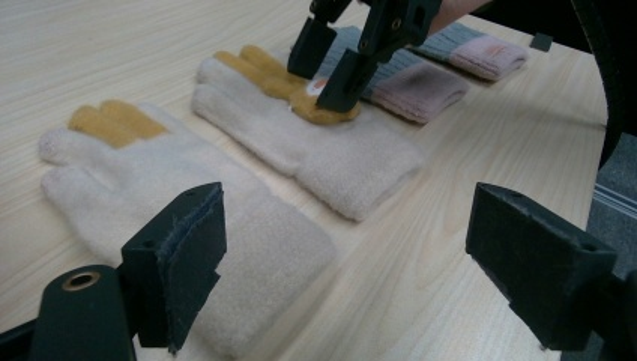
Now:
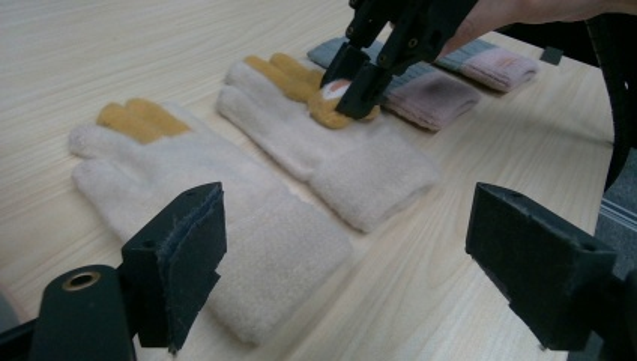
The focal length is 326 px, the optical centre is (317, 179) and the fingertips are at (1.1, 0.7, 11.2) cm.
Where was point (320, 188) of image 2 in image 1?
[308, 181]
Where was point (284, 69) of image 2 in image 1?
[258, 64]
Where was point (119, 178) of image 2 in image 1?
[90, 185]
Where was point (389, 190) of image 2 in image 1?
[378, 176]
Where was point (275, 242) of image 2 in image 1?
[254, 248]
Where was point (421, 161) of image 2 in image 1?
[407, 145]
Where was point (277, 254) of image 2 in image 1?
[255, 260]
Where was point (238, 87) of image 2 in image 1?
[212, 85]
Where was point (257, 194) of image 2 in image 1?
[237, 197]
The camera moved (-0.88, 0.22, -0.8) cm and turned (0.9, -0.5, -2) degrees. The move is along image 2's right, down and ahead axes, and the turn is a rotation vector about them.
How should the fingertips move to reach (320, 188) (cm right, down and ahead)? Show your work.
In image 1: (308, 181)
Lens distortion: small
Corrected for the turn = (308, 181) rotated by (-0.9, 0.5, 2) degrees = (311, 186)
Shift in x = 311 - 320 = -9 px, too small to triangulate
Depth: about 20.5 cm
Right of the camera = (x - centre x) * depth / focal length = (320 - 317) * 20.5 / 326 = 0.2 cm
Down from the camera = (y - centre y) * depth / focal length = (188 - 179) * 20.5 / 326 = 0.6 cm
From the fingertips = (right, down, depth) - fingertips = (0.2, 0.6, 20.5) - (1.1, 0.7, 11.2) = (-0.9, -0.1, 9.3) cm
Between the fingers? no
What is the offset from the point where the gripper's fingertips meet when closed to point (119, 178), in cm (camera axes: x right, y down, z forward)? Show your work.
In image 1: (90, 185)
Lens distortion: small
Corrected for the turn = (90, 185) rotated by (-0.9, 0.5, 2) degrees = (94, 182)
Shift in x = 94 - 119 = -25 px
Pixels from centre = 94 - 317 = -223 px
Depth = (focal length * move right - pixels from centre * move ahead) / shift = (326 * (-0.88) - (-223) * (-0.8)) / (-25) = (-286.88 - 178.4) / (-25) = -465.28 / (-25) = 18.6 cm
Right of the camera = (x - centre x) * depth / focal length = (119 - 317) * 18.6 / 326 = -11.3 cm
Down from the camera = (y - centre y) * depth / focal length = (178 - 179) * 18.6 / 326 = -0.1 cm
From the fingertips = (right, down, depth) - fingertips = (-11.3, -0.1, 18.6) - (1.1, 0.7, 11.2) = (-12.4, -0.8, 7.4) cm
Between the fingers? no
